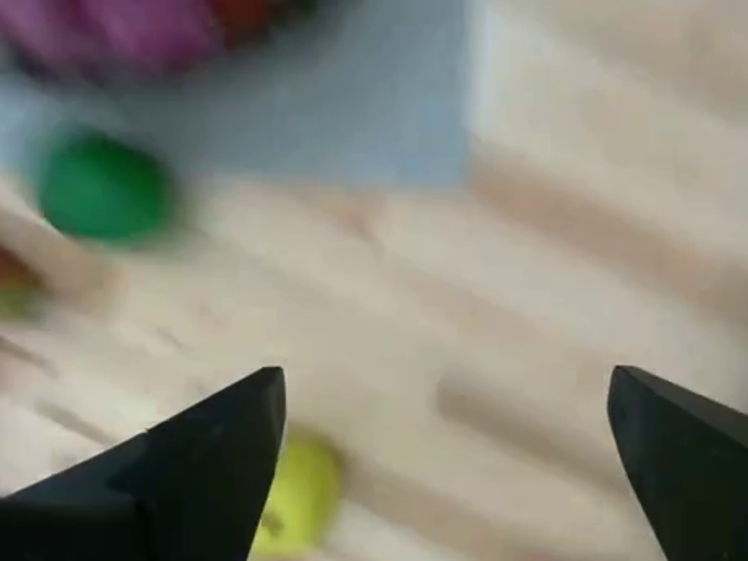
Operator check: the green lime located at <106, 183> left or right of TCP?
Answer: Left for the green lime located at <106, 183>.
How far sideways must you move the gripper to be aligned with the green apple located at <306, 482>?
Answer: From here, 6.4 cm to the left.
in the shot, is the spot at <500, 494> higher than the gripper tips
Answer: No.
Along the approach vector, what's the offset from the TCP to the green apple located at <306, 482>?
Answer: Around 16.5 cm forward.
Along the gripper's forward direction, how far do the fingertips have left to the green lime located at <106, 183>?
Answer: Around 19.8 cm to go.
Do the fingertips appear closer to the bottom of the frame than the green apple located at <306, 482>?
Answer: No.
